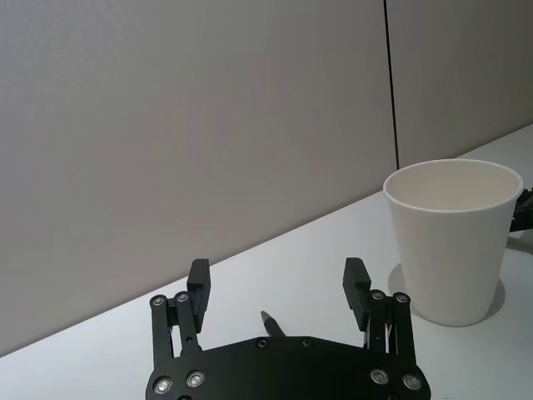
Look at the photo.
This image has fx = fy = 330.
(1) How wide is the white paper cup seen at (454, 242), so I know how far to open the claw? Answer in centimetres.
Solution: I'd put it at 8.0 centimetres.
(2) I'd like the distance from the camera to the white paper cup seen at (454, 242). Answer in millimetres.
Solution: Roughly 211 millimetres from the viewpoint.
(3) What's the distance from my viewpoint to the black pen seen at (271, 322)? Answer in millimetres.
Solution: It's about 303 millimetres away.
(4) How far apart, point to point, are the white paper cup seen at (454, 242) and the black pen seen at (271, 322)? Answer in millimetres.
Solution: It comes to 172 millimetres.
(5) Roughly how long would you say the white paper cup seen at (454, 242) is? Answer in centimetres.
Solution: 12.7 centimetres, roughly.
